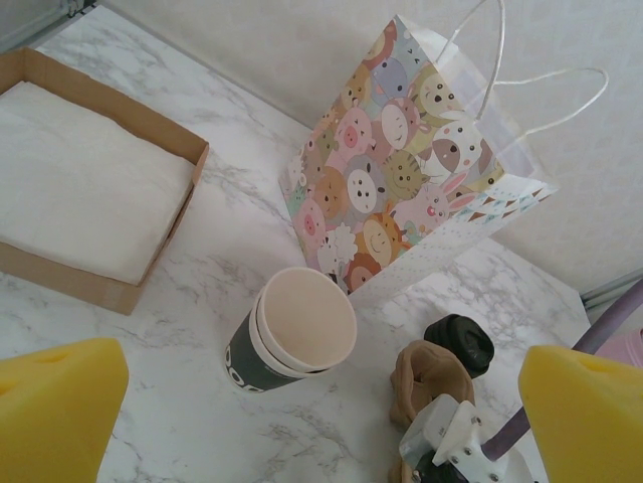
The spot at pixel 530,451 and the cartoon-animal paper bag at 402,191 are 44.0 centimetres apart.
Seen from the camera, the cartoon-animal paper bag at 402,191 lies at a depth of 38.7 centimetres.
The z-distance from the camera to the spot at pixel 461,449 is 17.2 centimetres.
From the lens, the spot at pixel 355,326 is about 33.3 centimetres away.
Between the spot at pixel 86,188 and the spot at pixel 530,451, the greater distance from the camera belongs to the spot at pixel 530,451.
In camera coordinates, the spot at pixel 590,430 has a depth of 7.1 centimetres.
